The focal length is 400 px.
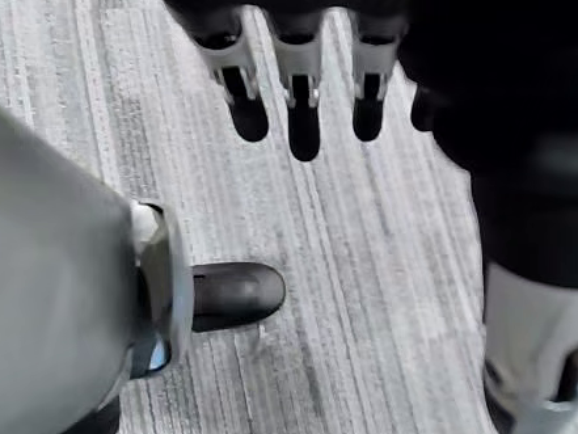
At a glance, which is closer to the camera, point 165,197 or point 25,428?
point 25,428

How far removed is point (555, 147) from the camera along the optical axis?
0.157 feet

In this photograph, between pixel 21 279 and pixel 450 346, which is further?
pixel 450 346

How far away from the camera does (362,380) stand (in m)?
0.429

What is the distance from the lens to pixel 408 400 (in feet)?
1.411

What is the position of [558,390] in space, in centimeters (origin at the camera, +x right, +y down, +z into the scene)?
(5.8, 3.8, 7.8)

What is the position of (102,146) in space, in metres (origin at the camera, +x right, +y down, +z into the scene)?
(-0.194, -0.075, 0.449)

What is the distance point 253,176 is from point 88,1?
0.896 ft

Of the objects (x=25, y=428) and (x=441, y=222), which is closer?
(x=25, y=428)

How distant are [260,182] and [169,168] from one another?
0.098 m

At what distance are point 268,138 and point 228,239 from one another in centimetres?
13.0

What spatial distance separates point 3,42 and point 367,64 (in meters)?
0.479

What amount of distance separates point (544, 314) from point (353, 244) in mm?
399

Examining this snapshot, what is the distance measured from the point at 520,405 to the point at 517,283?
0.040 meters

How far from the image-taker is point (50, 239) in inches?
4.24

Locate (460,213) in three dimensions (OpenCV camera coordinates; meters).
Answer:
(0.228, -0.005, 0.500)

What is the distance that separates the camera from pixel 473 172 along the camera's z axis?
5.9 cm

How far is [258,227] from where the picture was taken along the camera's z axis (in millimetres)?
452

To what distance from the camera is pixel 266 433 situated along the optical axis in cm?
40.4

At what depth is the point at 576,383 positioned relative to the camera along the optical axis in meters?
0.075

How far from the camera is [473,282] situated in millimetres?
478
